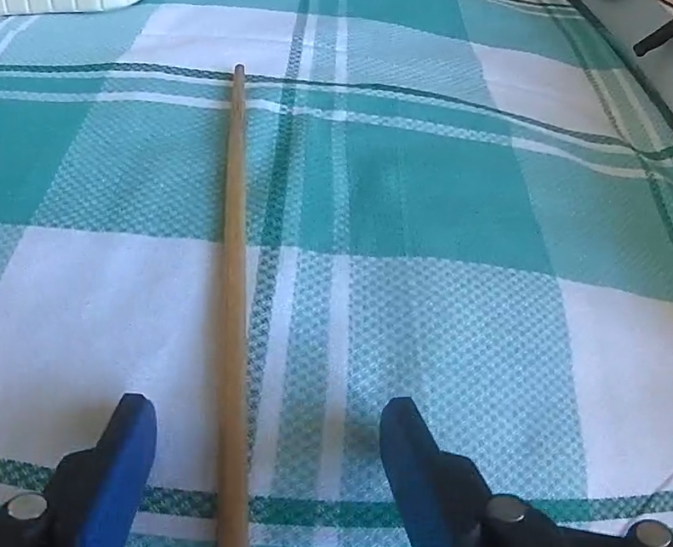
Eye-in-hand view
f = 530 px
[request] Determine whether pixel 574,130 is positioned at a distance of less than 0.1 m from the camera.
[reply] Nope
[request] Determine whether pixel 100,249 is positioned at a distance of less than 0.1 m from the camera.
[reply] Nope
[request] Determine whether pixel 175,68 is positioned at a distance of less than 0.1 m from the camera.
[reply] Nope
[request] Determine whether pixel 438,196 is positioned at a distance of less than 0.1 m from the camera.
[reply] Nope
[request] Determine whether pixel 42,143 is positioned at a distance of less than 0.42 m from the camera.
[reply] Yep
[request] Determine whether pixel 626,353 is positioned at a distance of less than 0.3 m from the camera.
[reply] Yep
